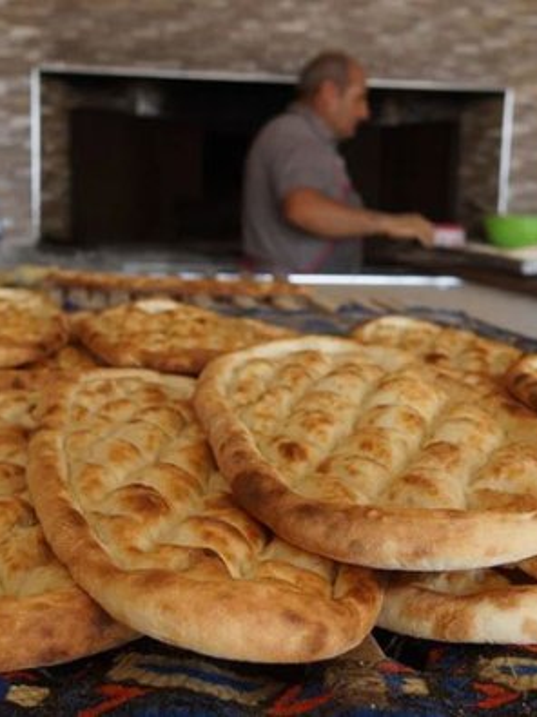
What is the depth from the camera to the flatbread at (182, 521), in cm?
108.7
